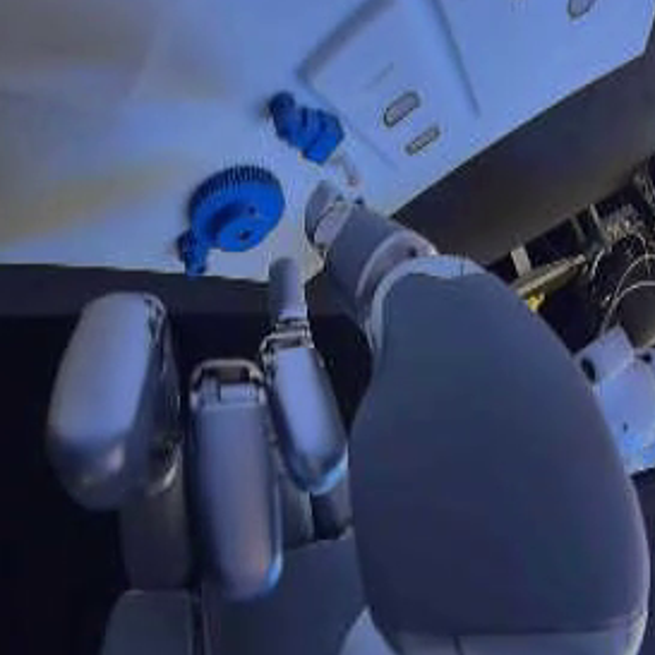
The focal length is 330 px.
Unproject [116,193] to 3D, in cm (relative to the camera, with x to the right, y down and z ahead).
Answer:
(-11.6, -5.9, 15.3)

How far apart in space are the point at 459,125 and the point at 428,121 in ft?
0.105

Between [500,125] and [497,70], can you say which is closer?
[497,70]

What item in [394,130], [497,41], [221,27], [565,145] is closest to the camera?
[221,27]

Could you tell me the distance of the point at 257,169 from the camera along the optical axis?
18.4 centimetres

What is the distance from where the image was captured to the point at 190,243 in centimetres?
20.5

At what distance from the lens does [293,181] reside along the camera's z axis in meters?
0.208

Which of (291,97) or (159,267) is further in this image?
(159,267)

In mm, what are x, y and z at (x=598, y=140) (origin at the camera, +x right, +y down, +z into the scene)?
(308, -182, 267)

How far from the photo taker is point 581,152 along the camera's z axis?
287mm

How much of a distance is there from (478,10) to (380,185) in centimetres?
13.3

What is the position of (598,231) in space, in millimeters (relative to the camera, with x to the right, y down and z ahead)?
(1075, -328, 983)

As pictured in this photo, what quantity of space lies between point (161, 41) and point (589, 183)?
1.838 ft

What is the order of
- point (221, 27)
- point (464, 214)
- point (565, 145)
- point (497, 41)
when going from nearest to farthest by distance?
point (221, 27) → point (497, 41) → point (565, 145) → point (464, 214)

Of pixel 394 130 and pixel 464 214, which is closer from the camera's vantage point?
pixel 394 130

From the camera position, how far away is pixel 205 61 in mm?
117

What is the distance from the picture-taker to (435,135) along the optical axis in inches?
7.89

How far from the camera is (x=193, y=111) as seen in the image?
0.446ft

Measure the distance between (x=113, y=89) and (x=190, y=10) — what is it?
0.041m

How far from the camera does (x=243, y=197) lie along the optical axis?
0.184 m

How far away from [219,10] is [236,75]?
0.095ft

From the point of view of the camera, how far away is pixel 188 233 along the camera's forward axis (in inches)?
8.12

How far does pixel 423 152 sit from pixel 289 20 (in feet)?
0.441
